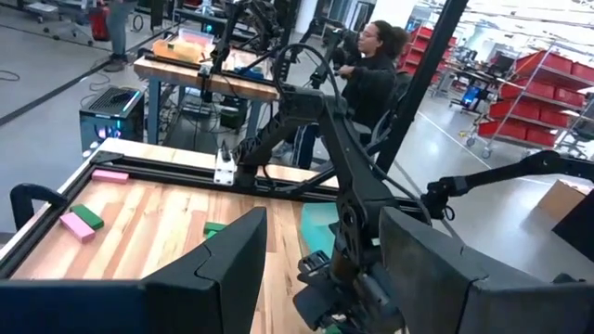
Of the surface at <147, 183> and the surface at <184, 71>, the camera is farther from the surface at <184, 71>.
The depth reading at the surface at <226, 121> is 277.7 cm.
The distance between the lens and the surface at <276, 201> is 82.6 cm.
